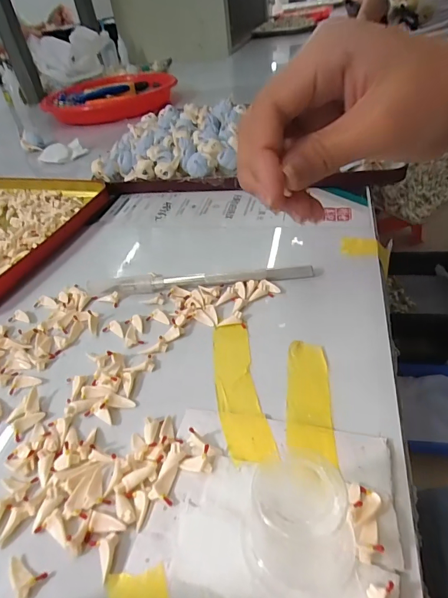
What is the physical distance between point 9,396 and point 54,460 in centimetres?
5.6

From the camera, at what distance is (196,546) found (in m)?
0.139

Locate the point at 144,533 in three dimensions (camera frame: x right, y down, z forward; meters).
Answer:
(-0.030, 0.088, 0.149)

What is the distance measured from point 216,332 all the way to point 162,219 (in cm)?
15.6

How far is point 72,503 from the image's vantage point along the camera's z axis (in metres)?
0.158

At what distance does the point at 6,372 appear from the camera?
8.77 inches

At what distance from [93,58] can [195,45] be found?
20.39 inches

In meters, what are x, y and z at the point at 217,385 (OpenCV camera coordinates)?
(-0.003, 0.044, 0.200)

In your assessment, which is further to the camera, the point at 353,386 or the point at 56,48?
the point at 56,48

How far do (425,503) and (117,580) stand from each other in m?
0.281

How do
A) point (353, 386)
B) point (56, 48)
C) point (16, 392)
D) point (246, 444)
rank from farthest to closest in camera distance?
1. point (56, 48)
2. point (16, 392)
3. point (353, 386)
4. point (246, 444)

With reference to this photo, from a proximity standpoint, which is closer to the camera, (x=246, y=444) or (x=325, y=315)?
(x=246, y=444)

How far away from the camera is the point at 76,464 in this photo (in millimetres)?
173

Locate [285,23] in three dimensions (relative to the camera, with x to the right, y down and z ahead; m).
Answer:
(0.185, -0.829, 1.193)

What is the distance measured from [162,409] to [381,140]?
0.519 ft

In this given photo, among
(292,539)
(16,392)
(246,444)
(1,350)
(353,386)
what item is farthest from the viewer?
(1,350)

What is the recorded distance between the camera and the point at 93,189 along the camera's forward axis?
0.394m

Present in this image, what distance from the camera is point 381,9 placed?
1.178m

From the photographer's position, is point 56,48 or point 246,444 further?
point 56,48

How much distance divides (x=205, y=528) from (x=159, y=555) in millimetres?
18

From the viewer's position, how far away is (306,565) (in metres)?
0.131

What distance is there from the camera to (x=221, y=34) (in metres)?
1.048

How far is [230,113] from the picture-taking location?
0.458m
